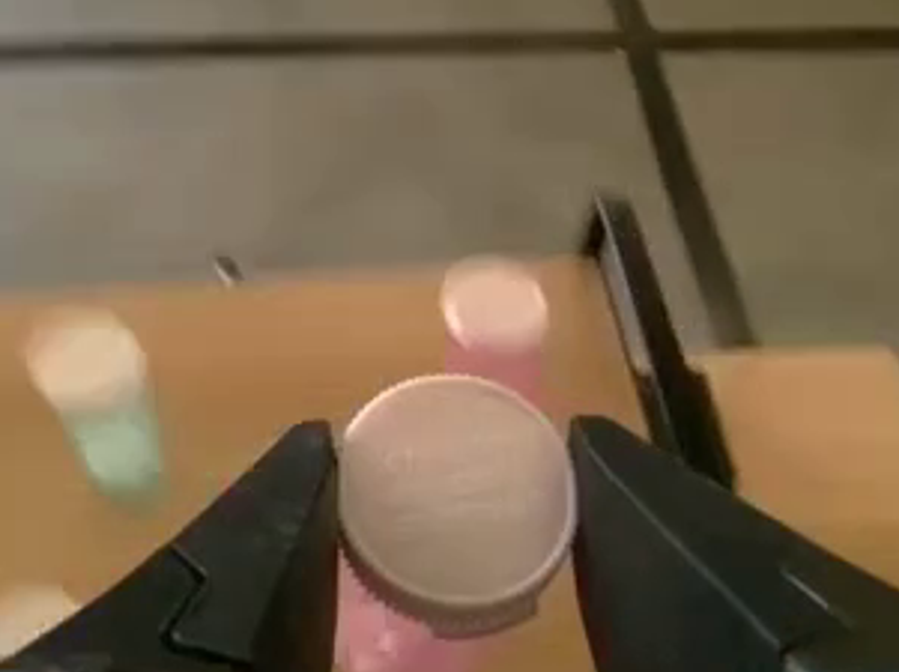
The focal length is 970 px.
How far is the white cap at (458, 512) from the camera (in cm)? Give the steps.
Actual size: about 2.6 cm
Endpoints: (458, 377), (458, 634)
Apparent size = 634 - 377 = 257 px
Depth = focal length * actual size / apparent size = 970 * 2.6 / 257 = 9.8 cm
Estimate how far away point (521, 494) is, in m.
0.098
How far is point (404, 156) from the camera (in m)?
1.748
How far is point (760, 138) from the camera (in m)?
1.837
